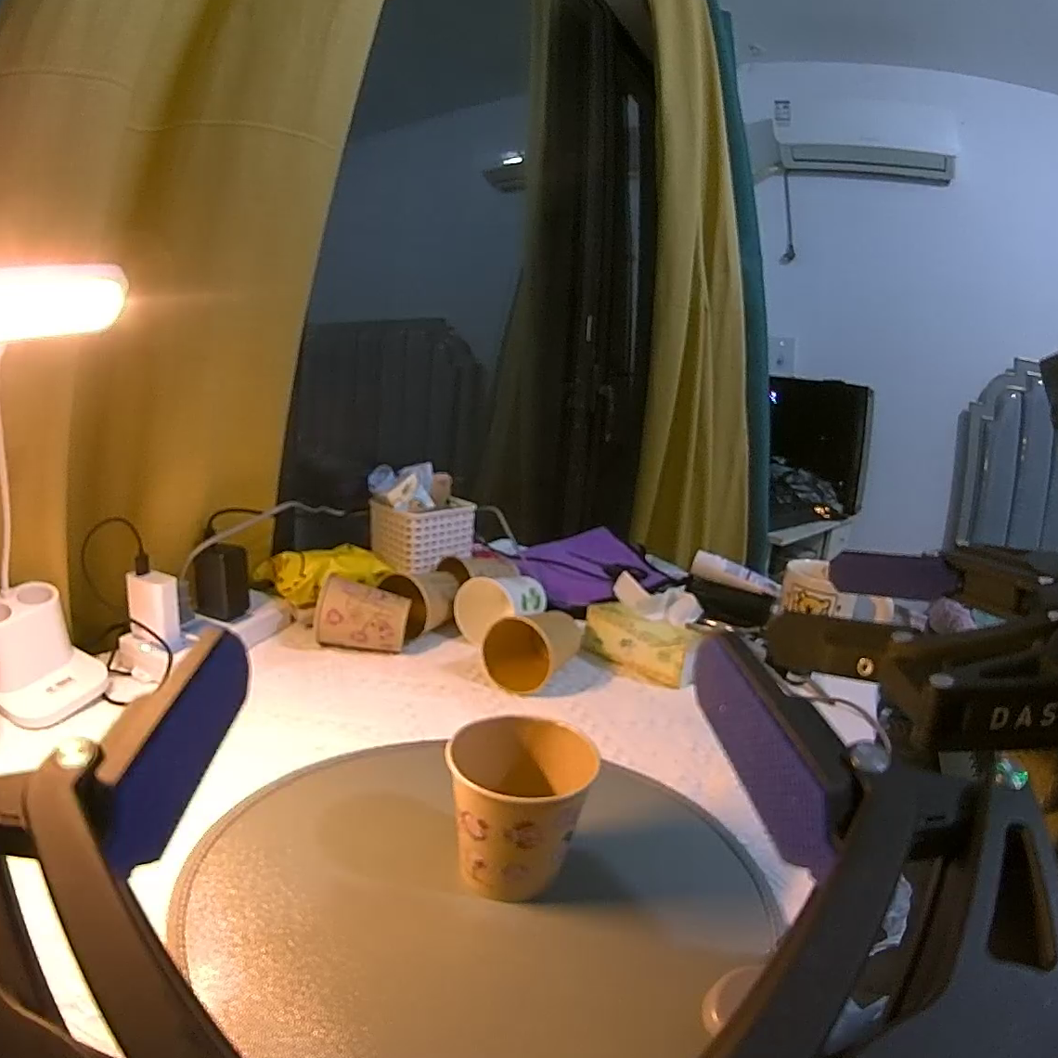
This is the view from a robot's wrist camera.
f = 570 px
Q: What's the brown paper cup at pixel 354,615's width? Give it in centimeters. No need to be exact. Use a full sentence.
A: A gripper closing on the brown paper cup at pixel 354,615 needs an opening of about 8 centimetres.
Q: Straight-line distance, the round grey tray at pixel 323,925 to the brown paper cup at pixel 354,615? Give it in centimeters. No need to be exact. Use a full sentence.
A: The 3D distance between the round grey tray at pixel 323,925 and the brown paper cup at pixel 354,615 comes to 32 centimetres.
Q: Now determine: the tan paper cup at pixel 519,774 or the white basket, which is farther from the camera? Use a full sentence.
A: Of the tan paper cup at pixel 519,774 and the white basket, the more distant from the viewpoint is the white basket.
